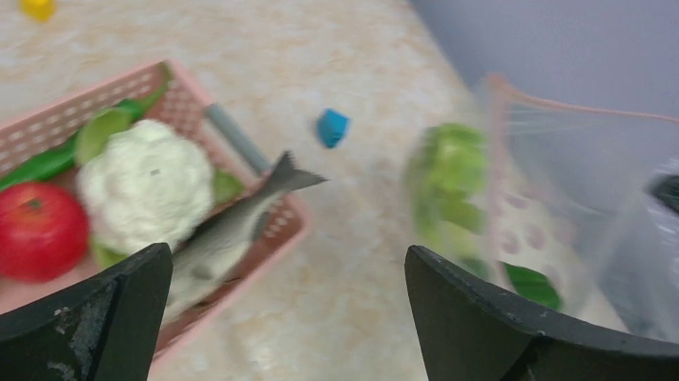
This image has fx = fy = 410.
Input: Is it the grey fish or the long green pepper that's closer to the gripper fingers?
Output: the grey fish
Input: which way to nudge the arm for the tomato, left or right
Output: left
Input: how much further forward from the jaw tips to the tomato
Roughly is fine. Say it as you would aloud.
Output: nine centimetres
